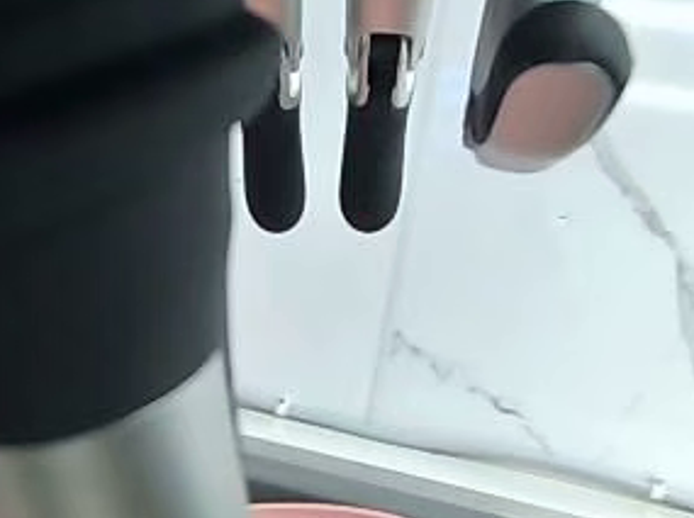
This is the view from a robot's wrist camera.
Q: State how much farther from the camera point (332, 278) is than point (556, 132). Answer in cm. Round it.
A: 33 centimeters more distance.
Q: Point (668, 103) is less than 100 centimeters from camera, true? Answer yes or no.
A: yes
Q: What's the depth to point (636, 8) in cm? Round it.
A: About 44 centimeters from the camera.
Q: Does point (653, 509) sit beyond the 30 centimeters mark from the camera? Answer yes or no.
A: yes
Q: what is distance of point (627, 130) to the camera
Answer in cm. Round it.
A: 43 centimeters, roughly.
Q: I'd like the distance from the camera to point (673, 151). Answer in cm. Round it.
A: Roughly 42 centimeters from the viewpoint.
